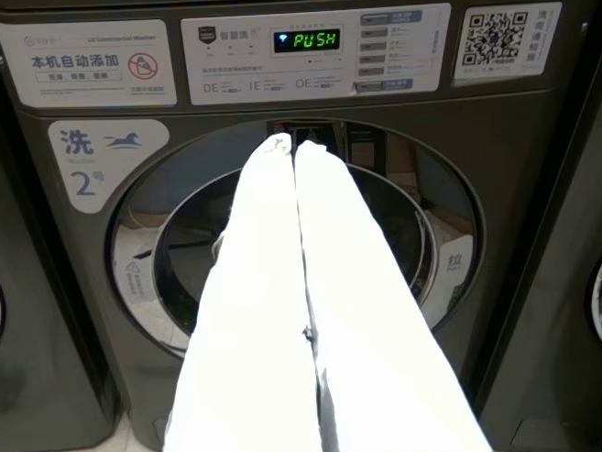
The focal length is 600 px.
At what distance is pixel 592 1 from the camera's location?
2.181 ft

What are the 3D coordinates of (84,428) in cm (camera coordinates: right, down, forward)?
(-44.8, 41.9, 123.1)

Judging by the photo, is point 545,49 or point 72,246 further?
point 72,246

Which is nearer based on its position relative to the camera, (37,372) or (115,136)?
(115,136)

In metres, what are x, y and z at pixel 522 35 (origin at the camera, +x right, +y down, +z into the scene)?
(0.236, -0.205, 0.668)

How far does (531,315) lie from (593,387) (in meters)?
0.217

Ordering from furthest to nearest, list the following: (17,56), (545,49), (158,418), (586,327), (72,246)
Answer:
(158,418)
(586,327)
(72,246)
(545,49)
(17,56)

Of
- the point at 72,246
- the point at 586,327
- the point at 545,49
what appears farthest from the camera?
the point at 586,327

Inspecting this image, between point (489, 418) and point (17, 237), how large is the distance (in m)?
0.939

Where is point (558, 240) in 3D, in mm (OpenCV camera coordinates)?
(364, 20, 905)

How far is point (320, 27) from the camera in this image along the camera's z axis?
2.061 feet

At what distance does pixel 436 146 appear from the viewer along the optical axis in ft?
2.501

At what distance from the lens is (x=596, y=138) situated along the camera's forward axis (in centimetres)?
77.9

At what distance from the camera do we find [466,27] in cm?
64.9

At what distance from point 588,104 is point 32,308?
33.64 inches

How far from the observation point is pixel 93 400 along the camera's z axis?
1.187 metres

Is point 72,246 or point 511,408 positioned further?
point 511,408

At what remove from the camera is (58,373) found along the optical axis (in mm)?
1088

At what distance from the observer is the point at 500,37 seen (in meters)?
0.665

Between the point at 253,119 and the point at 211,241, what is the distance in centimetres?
22.4

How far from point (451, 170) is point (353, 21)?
0.846 feet

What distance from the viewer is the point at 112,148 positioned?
2.364 ft

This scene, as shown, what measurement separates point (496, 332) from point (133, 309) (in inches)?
25.29
